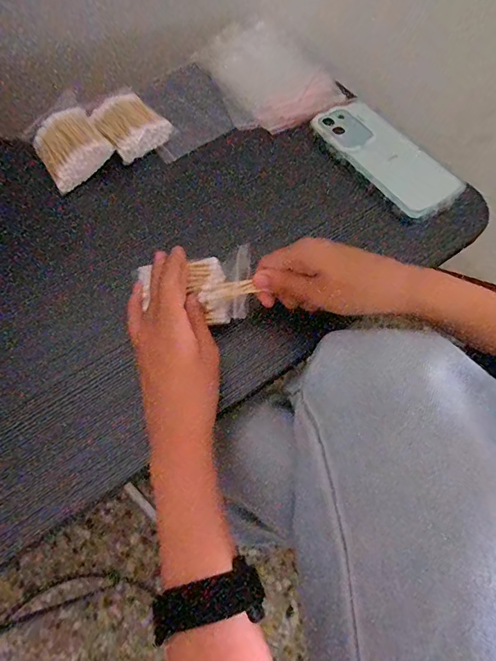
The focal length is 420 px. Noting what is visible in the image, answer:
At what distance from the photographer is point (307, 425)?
0.940 feet

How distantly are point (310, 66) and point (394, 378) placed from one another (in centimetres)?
39.1

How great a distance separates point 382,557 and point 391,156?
0.36 metres

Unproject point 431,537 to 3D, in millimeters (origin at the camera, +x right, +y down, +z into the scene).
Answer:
(104, 117, 238)

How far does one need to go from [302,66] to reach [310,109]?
0.06m

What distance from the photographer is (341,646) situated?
10.16 inches

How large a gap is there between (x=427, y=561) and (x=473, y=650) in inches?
1.90

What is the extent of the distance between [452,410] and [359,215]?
0.24 meters

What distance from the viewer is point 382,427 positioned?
0.838ft

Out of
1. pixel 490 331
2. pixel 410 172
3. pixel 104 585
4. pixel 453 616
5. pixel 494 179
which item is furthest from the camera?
pixel 104 585

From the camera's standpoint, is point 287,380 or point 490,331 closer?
point 490,331

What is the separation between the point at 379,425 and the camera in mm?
256

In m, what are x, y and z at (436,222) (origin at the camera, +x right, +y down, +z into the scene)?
(0.180, -0.103, 0.401)

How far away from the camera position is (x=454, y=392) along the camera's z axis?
261mm

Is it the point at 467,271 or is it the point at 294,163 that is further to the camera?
the point at 467,271

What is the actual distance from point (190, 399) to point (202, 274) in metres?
0.12

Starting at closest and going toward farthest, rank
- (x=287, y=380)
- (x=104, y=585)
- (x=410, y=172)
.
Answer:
(x=287, y=380), (x=410, y=172), (x=104, y=585)

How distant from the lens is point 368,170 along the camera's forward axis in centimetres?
42.4

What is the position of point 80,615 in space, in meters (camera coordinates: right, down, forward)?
(-0.272, 0.461, 0.680)

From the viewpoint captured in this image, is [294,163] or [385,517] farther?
[294,163]

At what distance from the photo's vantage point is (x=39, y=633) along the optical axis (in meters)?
0.66

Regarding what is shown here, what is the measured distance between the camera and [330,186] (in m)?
0.44

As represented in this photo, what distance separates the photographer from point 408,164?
1.369ft
